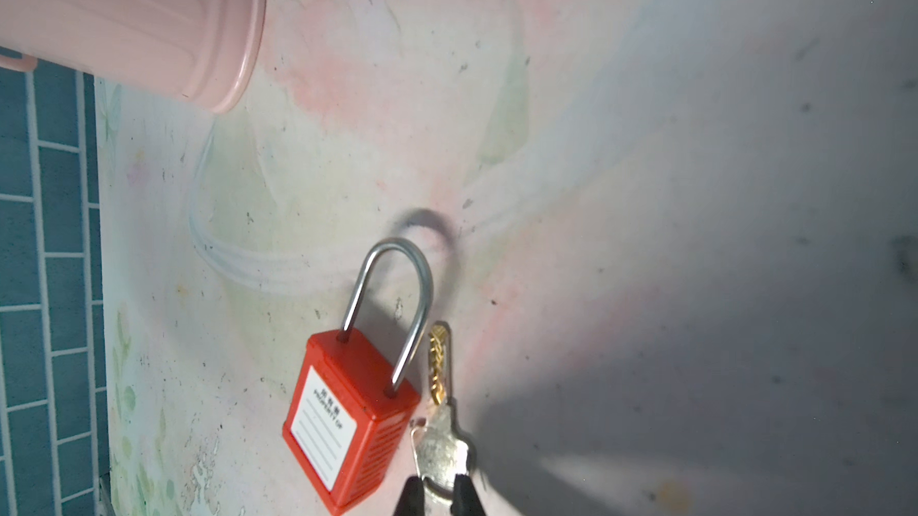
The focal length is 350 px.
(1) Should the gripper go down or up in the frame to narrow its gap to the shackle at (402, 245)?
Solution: Up.
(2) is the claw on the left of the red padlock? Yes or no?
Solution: No.
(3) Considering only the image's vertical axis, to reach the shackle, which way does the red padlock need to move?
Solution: Up.
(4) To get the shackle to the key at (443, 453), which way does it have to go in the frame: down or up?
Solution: Down.
